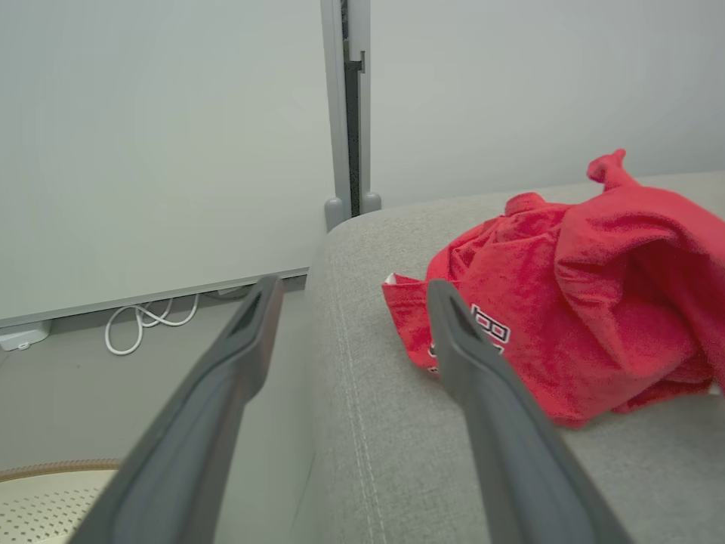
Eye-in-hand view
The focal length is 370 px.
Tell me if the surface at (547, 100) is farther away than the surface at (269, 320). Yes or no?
Yes.
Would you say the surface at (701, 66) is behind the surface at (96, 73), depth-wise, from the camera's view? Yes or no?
Yes.
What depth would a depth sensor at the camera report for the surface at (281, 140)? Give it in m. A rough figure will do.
Around 0.66 m.
